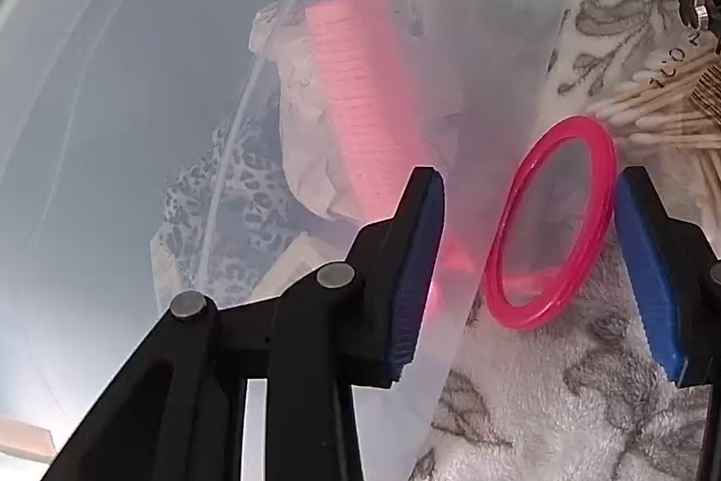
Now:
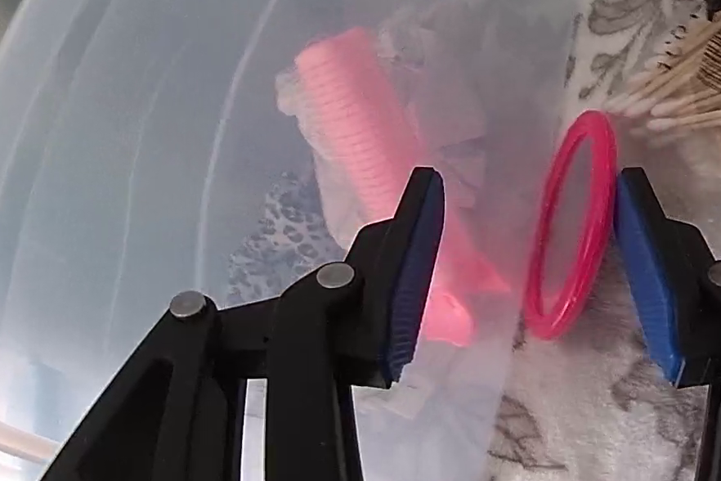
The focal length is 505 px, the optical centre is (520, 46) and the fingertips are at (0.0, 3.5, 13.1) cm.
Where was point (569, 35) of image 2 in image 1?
[555, 29]
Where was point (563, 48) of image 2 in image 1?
[548, 41]
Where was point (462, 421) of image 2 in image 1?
[405, 392]
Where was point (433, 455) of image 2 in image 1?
[372, 422]
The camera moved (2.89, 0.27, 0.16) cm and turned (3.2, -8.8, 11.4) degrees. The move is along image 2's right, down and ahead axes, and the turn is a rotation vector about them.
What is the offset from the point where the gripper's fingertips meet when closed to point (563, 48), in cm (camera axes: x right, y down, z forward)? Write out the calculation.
Match in image 1: (548, 41)
Lens distortion: small
Corrected for the turn = (548, 41) rotated by (-3.2, 8.8, -11.4) degrees = (628, 56)
Parallax in x = 628 - 563 = 65 px
Pixels from centre = 628 - 520 = 108 px
Depth = (focal length · move right - pixels from centre · move ahead) / parallax = (505 · 2.89 - 108 · 0.16) / 65 = (1459.45 - 17.28) / 65 = 1442.17 / 65 = 22.2 cm
Right of the camera = (x - centre x) · depth / focal length = (563 - 520) · 22.2 / 505 = 1.9 cm
Down from the camera = (y - centre y) · depth / focal length = (48 - 46) · 22.2 / 505 = 0.1 cm
Offset = (right, down, depth) - fingertips = (1.9, 0.1, 22.2) - (0.0, 3.5, 13.1) = (1.9, -3.4, 9.1) cm
Between the fingers? no
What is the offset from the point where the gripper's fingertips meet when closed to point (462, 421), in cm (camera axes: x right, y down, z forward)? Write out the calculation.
Match in image 1: (405, 392)
Lens distortion: large, but it mostly cancels out here
Corrected for the turn = (405, 392) rotated by (-3.2, 8.8, -11.4) degrees = (556, 439)
Parallax in x = 556 - 462 = 94 px
Pixels from centre = 556 - 520 = 36 px
Depth = (focal length · move right - pixels from centre · move ahead) / parallax = (505 · 2.89 - 36 · 0.16) / 94 = (1459.45 - 5.76) / 94 = 1453.69 / 94 = 15.5 cm
Right of the camera ≈ -2.3 cm
Down from the camera ≈ 14.6 cm
Offset = (right, down, depth) - fingertips = (-2.3, 14.6, 15.5) - (0.0, 3.5, 13.1) = (-2.3, 11.1, 2.4) cm
Between the fingers? no
